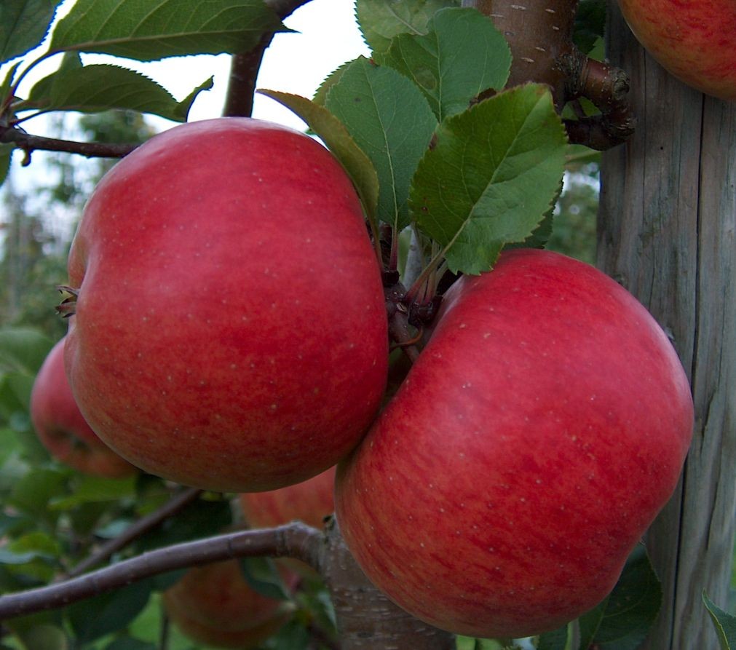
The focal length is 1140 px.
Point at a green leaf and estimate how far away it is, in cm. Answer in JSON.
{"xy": [489, 177], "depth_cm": 25.6}
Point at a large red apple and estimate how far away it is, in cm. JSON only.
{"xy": [520, 453], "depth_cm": 24.2}
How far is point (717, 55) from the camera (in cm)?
27.7
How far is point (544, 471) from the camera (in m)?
0.242
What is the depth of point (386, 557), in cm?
25.9
